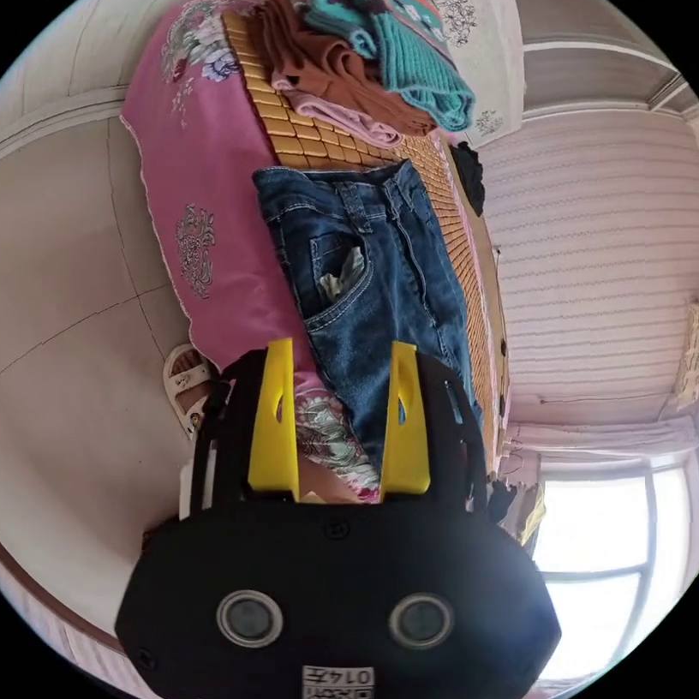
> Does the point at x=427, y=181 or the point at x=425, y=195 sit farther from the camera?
the point at x=427, y=181
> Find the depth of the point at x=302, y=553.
about 4.2 cm
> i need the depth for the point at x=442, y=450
about 7.1 cm
